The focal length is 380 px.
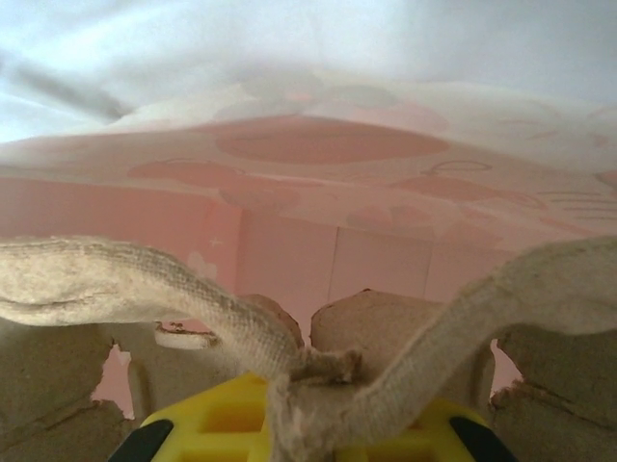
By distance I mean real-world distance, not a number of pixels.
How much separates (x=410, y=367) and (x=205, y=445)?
32 mm

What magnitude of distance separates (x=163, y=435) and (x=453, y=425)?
0.04m

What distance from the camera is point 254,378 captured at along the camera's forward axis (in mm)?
74

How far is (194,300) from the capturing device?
0.06 meters

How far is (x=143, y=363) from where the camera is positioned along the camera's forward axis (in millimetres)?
98

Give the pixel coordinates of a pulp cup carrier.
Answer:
(386,328)

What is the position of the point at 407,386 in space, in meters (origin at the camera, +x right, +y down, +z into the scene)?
(0.015, 0.022, 0.053)

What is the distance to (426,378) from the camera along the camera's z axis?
5.3 cm

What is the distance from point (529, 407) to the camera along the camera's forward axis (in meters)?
0.09

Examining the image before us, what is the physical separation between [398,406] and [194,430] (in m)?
0.03

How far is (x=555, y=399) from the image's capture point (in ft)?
0.28

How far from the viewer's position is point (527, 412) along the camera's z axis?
87mm

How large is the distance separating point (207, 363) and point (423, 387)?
0.188 ft

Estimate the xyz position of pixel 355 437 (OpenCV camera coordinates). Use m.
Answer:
(0.008, 0.030, 0.056)

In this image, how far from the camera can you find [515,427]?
0.09 meters
